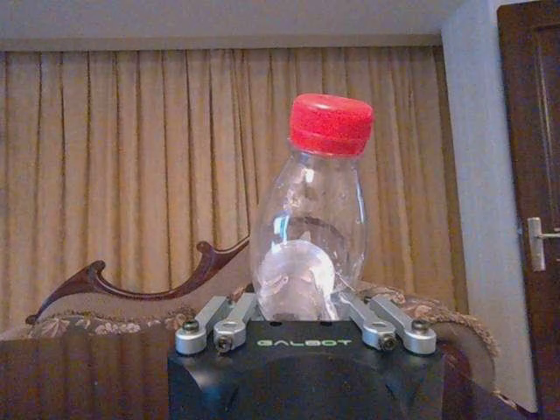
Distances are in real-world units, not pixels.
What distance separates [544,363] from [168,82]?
2646 mm

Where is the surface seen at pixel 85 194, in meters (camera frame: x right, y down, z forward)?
(-1.300, -0.120, 2.313)

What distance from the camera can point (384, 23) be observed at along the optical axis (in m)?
2.129

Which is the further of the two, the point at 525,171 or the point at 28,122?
the point at 28,122

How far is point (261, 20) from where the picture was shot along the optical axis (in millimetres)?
2057

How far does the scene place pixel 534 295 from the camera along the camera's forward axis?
1.503m

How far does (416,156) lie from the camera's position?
2.491m

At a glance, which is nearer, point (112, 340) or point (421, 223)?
point (112, 340)

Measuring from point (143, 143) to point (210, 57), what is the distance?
772 mm

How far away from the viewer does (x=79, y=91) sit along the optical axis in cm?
235.3

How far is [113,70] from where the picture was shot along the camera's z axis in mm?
2381

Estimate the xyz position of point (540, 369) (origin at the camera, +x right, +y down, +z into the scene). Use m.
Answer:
(1.150, 0.688, 1.483)

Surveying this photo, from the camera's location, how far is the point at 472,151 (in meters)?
1.892

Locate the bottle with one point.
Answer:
(311, 236)

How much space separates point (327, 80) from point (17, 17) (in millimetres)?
1923

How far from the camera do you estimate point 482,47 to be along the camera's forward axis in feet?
5.807

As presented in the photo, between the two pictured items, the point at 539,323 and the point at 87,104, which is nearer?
the point at 539,323

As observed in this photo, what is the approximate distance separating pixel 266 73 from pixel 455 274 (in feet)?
6.484
